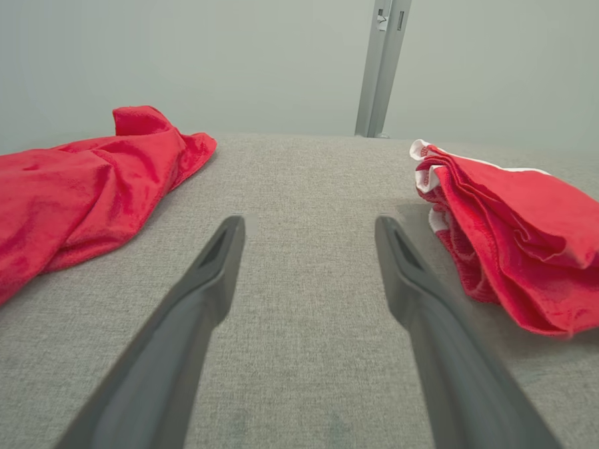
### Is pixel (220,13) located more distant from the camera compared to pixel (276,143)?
yes

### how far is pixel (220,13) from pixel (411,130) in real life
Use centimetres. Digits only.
48.8

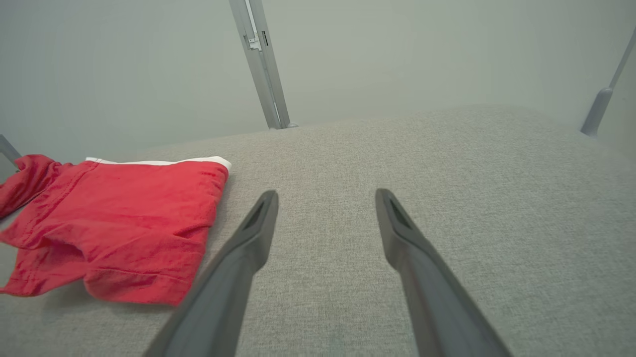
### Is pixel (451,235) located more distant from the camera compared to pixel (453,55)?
no

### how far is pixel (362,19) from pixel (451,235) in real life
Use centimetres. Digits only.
60.0

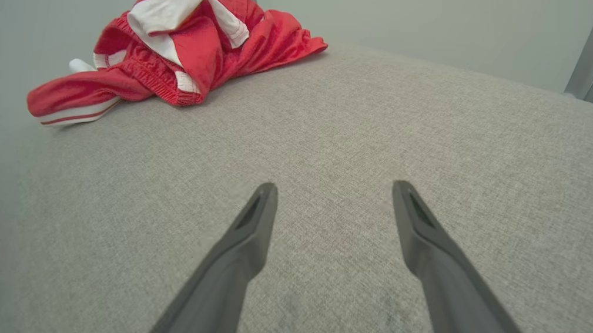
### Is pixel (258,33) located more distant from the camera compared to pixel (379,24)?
no

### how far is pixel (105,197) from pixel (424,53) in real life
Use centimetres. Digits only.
68.6

